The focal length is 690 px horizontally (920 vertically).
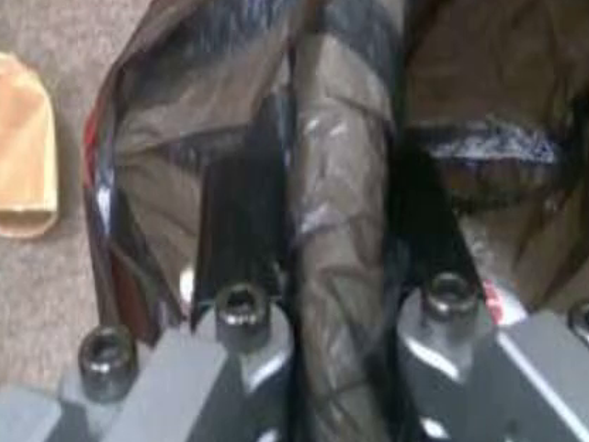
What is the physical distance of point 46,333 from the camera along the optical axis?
455 mm

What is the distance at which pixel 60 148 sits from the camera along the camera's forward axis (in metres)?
0.507

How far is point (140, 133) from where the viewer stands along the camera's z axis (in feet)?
0.637

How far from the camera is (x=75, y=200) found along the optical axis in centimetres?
49.4

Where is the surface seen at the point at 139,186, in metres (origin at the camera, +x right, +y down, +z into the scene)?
(-0.042, -0.007, 0.192)

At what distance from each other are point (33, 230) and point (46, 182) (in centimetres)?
4.2

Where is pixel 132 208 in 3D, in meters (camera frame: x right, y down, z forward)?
(-0.044, -0.003, 0.192)

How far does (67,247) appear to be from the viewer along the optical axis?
1.573ft

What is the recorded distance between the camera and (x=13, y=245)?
0.473m

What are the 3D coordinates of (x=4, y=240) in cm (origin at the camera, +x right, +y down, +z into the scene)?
(-19.8, 1.0, 47.4)

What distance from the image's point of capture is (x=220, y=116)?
18.2 centimetres

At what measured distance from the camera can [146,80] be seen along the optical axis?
19.5 centimetres

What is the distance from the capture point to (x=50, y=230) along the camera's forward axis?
0.482 metres
